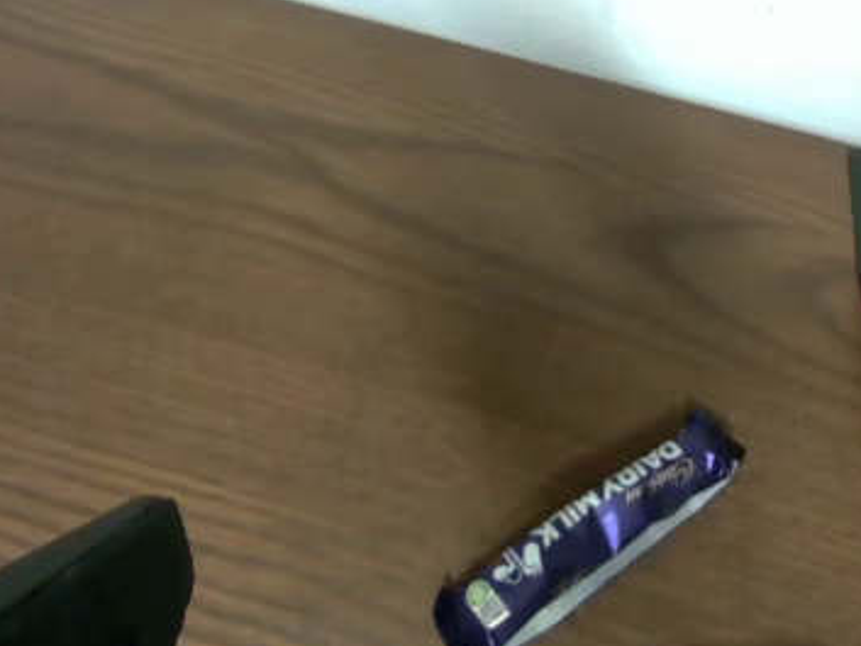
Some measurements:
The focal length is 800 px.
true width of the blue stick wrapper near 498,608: 0.036 metres.
